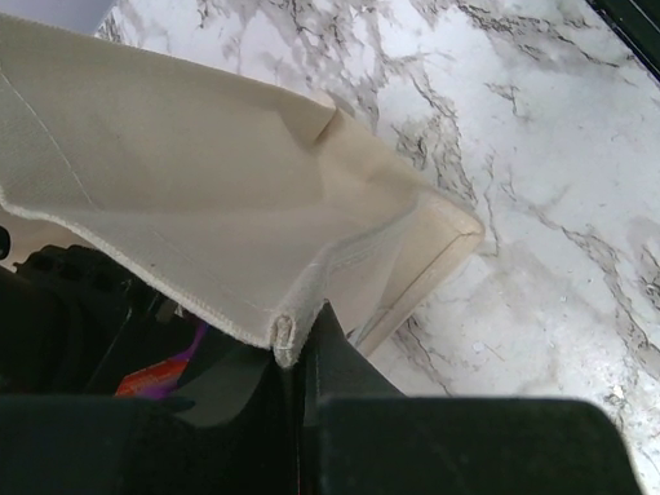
Please report the distance between the lens and the spot at pixel (115, 110). Report lengths in centimetres. Round it. Return JSON.
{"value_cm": 19}
What's the z-distance of the bag at (168, 177) from the camera? Report lengths in centimetres. Round it. Return JSON.
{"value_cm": 20}
Tell me the distance from the viewpoint to the spot at pixel (563, 62). Report lengths in centimetres. Round it. Return JSON.
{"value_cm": 28}
Guess how far the spot at pixel (314, 111) is from the lens. Report lengths in centimetres. Round it. Return JSON.
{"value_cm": 33}
Of the spot at pixel (47, 84) and the spot at pixel (478, 384), which is a longer way from the camera? Return JSON.
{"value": "spot at pixel (478, 384)"}
What's the 3D distance the bag at (168, 177) to the spot at pixel (314, 111)? Report lengths in centimetres. Round it. Return JSON.
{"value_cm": 15}
